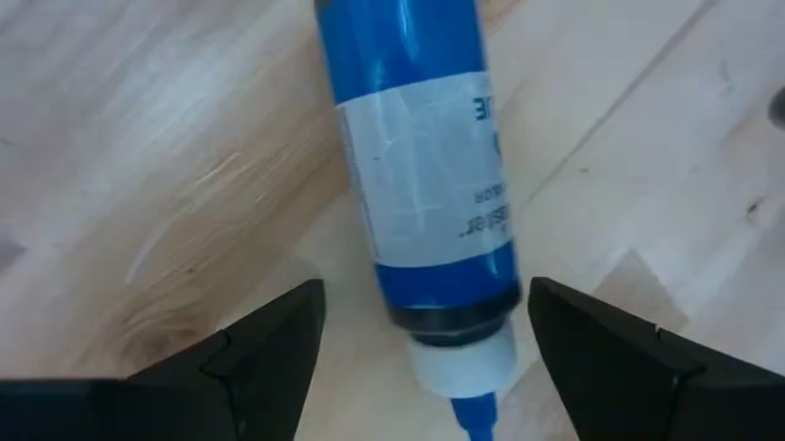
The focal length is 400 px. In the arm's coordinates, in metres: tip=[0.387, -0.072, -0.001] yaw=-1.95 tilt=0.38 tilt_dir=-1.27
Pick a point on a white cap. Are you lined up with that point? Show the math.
White cap: at (464, 371)
Where the gripper would land: (431, 293)
Error right in the picture ≈ 0.001 m
Error up in the picture ≈ -0.014 m
Picture right, in the arm's axes = (cos(yaw), sin(yaw)) = (cos(-1.95), sin(-1.95)) = (-0.370, -0.929)
Picture up, in the arm's axes = (-sin(yaw), cos(yaw)) = (0.929, -0.370)
Move = error right × picture right + error up × picture up = 0.001 × (-0.370, -0.929) + (-0.014) × (0.929, -0.370) = (-0.013, 0.004) m
Target = tip + move = (0.387, -0.072) + (-0.013, 0.004) = (0.374, -0.068) m
Length of the move = √((-0.013)² + 0.004²) = 0.014 m
Lined up (within 0.02 m)? 0.014 < 0.02, so yes
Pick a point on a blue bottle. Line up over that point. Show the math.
Blue bottle: at (405, 55)
Where the gripper would land: (431, 293)
Error right in the picture ≈ -0.016 m
Error up in the picture ≈ 0.054 m
Picture right, in the arm's axes = (cos(yaw), sin(yaw)) = (cos(-1.95), sin(-1.95)) = (-0.370, -0.929)
Picture up, in the arm's axes = (-sin(yaw), cos(yaw)) = (0.929, -0.370)
Move = error right × picture right + error up × picture up = -0.016 × (-0.370, -0.929) + 0.054 × (0.929, -0.370) = (0.056, -0.005) m
Target = tip + move = (0.387, -0.072) + (0.056, -0.005) = (0.443, -0.077) m
Length of the move = √(0.056² + (-0.005)²) = 0.056 m
Already lined up (within 0.02 m)? 0.056 ≥ 0.02, so no
